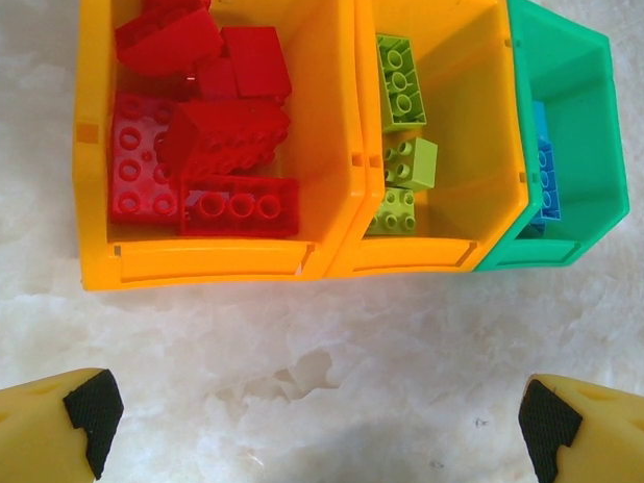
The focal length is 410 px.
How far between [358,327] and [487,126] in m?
0.158

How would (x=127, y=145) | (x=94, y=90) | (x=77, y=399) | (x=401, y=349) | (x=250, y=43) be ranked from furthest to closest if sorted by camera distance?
(x=401, y=349) → (x=250, y=43) → (x=127, y=145) → (x=94, y=90) → (x=77, y=399)

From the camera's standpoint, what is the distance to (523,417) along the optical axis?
0.094 metres

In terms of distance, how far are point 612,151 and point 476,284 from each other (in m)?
0.144

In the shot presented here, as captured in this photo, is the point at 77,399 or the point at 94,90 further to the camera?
the point at 94,90

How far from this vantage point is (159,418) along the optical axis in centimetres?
21.4

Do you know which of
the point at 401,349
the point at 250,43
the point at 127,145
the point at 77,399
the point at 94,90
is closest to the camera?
the point at 77,399

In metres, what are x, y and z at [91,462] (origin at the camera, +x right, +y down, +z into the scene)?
(-0.048, 0.046, 0.084)

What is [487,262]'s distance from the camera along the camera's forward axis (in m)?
0.289

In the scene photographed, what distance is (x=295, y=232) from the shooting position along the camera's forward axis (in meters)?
0.234

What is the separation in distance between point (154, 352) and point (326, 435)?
0.121 meters

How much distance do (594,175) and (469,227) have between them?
0.426 feet

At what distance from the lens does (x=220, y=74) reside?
21.3 cm

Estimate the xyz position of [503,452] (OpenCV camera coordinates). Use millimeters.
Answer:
(149, 173, 334)

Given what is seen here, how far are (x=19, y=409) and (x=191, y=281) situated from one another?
129 mm

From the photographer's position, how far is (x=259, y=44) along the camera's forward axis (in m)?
0.225

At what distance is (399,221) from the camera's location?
0.276 metres

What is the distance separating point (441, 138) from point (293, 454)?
23.8 centimetres

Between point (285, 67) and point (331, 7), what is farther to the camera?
point (285, 67)

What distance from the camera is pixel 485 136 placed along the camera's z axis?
270 millimetres

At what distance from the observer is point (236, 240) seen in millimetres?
198

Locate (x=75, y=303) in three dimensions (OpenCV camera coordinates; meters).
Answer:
(-0.123, 0.031, 0.201)

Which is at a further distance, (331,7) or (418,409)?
(418,409)
